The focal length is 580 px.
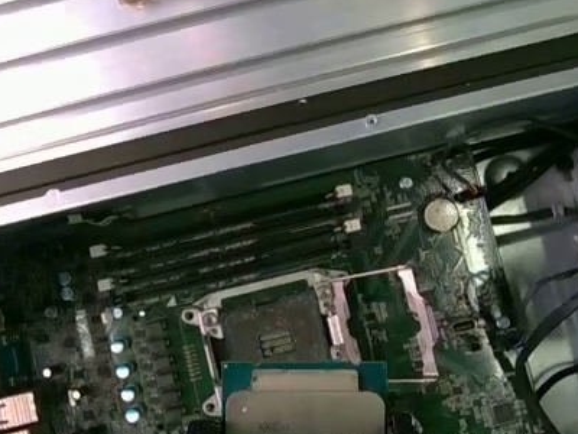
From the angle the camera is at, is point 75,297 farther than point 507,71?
Yes

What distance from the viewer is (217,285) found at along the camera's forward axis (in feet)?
1.13

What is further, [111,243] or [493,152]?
[493,152]

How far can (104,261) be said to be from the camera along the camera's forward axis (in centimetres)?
33.5

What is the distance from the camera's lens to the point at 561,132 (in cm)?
34.0

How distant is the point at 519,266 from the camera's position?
363 millimetres

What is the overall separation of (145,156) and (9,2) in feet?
0.84

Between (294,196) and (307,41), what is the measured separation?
108 millimetres

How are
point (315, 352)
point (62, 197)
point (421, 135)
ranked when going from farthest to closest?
point (315, 352), point (421, 135), point (62, 197)

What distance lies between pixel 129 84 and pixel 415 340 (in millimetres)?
244

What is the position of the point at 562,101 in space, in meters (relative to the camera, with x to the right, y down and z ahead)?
(0.146, -0.061, 0.310)

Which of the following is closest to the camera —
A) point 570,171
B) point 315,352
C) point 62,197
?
point 62,197

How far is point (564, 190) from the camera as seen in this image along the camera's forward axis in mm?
370

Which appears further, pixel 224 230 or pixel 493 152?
pixel 493 152

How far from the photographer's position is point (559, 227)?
1.197 feet

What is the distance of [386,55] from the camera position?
0.38 m

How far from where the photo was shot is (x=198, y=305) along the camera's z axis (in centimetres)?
34.2

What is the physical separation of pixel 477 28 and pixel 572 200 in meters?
0.13

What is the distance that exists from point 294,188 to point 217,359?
11.1 centimetres

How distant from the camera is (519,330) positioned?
351mm

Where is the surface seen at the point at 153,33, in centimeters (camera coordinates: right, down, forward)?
(-9.0, -12.1, 37.8)

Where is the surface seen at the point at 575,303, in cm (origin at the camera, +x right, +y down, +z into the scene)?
(14.0, 4.2, 28.2)

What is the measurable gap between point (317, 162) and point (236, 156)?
114mm
